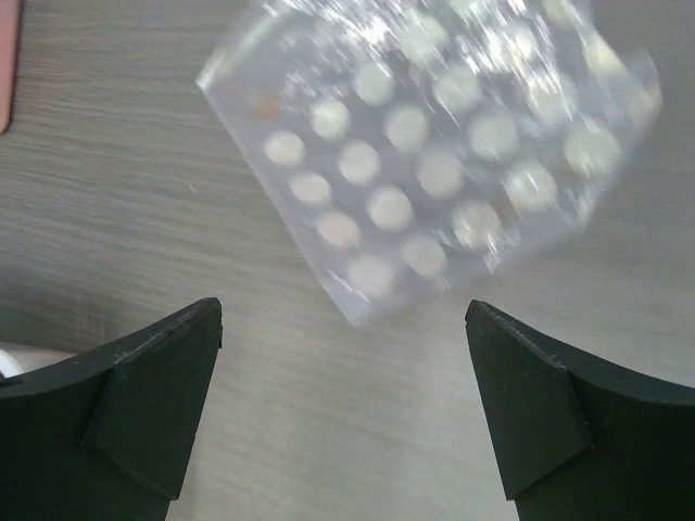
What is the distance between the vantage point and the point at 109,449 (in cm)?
8.2

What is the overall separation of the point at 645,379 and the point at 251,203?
304 mm

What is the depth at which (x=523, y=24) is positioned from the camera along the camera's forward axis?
27.1 cm

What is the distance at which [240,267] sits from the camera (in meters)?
0.351

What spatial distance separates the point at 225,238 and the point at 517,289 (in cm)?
23.0

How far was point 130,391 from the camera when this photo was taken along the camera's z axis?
90 mm

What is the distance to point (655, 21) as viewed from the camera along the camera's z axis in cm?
24.7

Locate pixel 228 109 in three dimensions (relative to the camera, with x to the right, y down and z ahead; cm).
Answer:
(-9.9, -12.4, 34.7)

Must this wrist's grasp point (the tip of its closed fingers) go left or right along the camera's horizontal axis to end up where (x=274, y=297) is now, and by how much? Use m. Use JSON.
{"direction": "left", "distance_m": 0.057}

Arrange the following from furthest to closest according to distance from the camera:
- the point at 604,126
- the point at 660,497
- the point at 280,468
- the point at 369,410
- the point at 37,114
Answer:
the point at 37,114
the point at 280,468
the point at 369,410
the point at 604,126
the point at 660,497

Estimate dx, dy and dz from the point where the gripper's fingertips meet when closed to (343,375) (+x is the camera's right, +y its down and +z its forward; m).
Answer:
(-0.001, 0.070, 0.176)

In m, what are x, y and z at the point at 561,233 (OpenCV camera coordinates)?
(0.135, -0.017, 0.269)

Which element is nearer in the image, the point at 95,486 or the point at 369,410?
the point at 95,486

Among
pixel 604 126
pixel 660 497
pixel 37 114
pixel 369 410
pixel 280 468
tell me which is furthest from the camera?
pixel 37 114

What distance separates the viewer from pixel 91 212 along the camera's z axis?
1.322ft

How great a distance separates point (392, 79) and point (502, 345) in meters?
0.240

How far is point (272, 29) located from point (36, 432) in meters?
0.338

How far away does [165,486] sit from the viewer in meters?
0.107

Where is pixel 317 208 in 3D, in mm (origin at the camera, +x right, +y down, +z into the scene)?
(-24, -39, 325)

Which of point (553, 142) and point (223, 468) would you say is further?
point (223, 468)

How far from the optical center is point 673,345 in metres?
0.252

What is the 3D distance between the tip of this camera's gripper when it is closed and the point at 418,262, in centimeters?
16.2

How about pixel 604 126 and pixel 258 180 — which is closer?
pixel 604 126

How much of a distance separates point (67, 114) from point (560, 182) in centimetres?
43.9

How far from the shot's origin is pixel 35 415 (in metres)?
0.062

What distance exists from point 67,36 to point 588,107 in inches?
17.90

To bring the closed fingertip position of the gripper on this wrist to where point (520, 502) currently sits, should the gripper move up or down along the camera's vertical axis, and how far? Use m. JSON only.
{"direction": "down", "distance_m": 0.041}
